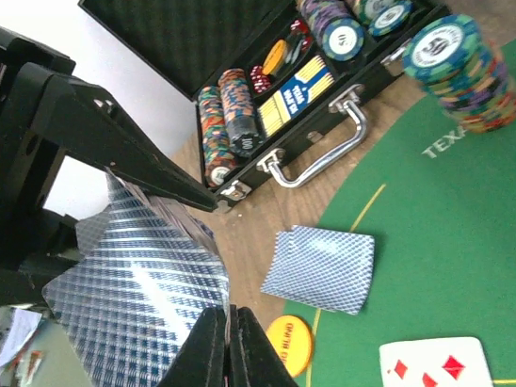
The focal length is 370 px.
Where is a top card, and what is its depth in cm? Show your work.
Position in the image: (143, 314)
Endpoints: (80, 357), (176, 231)
Apparent size = √((176 - 80)² + (357 - 231)²) = 158 px
Physical size ≈ 5.1 cm
Distance = focal length · physical size / apparent size = 370 · 5.1 / 158 = 11.9 cm
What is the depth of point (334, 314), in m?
0.285
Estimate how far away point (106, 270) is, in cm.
12.9
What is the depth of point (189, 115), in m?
0.672
